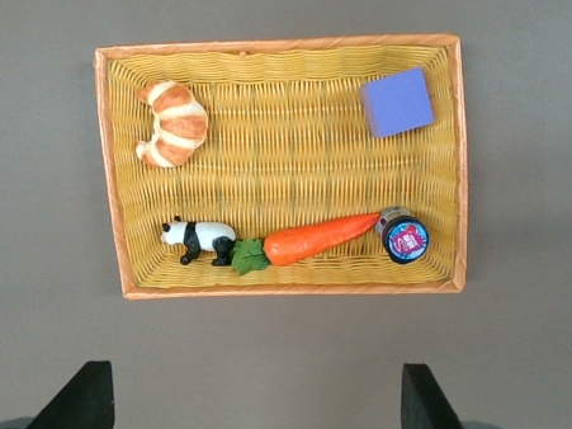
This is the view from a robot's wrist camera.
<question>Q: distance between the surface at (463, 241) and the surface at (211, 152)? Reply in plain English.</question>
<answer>Estimated: 12.3 inches.</answer>
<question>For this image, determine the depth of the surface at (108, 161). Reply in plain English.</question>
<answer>Around 21.6 inches.</answer>
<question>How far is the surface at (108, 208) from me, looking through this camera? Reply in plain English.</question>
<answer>Estimated at 24.4 inches.</answer>
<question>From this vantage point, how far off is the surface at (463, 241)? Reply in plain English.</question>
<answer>Depth: 21.6 inches.</answer>
